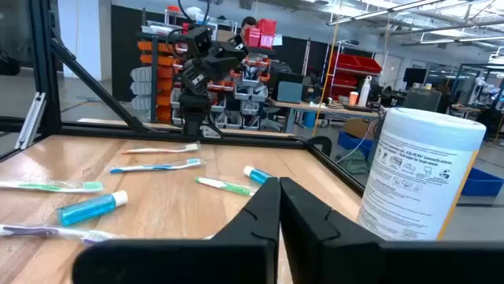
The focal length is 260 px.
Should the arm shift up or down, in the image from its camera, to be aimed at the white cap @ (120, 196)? down
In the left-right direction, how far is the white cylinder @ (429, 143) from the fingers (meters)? right by 0.189 meters
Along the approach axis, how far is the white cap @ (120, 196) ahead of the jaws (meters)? about 0.251 meters
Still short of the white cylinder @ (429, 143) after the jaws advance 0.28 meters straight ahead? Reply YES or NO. NO
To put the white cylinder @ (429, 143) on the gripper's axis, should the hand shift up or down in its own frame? down
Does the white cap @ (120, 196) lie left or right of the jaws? left
